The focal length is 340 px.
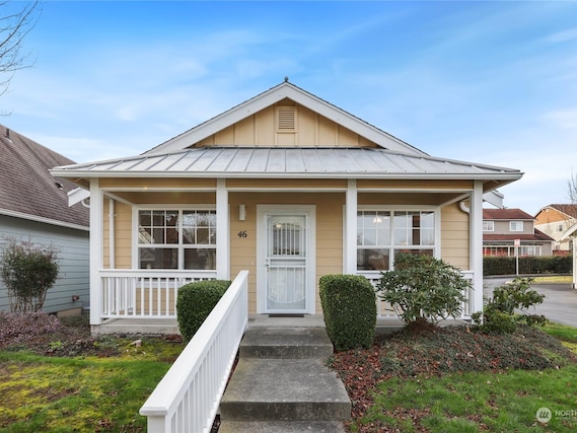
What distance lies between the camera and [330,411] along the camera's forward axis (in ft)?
11.3

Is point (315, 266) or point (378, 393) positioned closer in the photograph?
point (378, 393)

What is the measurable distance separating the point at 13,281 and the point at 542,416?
30.7ft

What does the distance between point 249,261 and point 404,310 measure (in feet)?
10.8

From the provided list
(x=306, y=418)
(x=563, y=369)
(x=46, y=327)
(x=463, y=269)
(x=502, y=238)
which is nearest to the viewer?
(x=306, y=418)

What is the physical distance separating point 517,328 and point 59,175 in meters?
8.35

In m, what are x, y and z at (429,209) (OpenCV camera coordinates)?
(3.08, -0.16, 7.43)

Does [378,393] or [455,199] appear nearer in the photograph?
[378,393]

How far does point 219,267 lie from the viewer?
19.8 feet

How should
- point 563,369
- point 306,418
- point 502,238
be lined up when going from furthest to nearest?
point 502,238 → point 563,369 → point 306,418

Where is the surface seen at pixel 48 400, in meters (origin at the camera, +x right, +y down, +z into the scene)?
(-2.64, 2.01, 3.72)

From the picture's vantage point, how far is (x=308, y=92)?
297 inches

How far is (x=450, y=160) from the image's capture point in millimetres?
6779

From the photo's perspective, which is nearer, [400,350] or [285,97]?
[400,350]

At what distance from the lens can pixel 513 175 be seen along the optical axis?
18.8ft

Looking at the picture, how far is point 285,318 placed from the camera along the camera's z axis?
6450 mm

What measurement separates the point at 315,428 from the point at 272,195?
184 inches

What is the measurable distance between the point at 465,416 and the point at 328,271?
13.1ft

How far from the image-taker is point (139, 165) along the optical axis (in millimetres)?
6222

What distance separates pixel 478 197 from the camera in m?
6.14

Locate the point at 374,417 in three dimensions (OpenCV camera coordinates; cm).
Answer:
(87, 203, 345)

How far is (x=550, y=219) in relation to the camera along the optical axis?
41.4 metres

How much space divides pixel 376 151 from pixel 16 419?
7160 mm
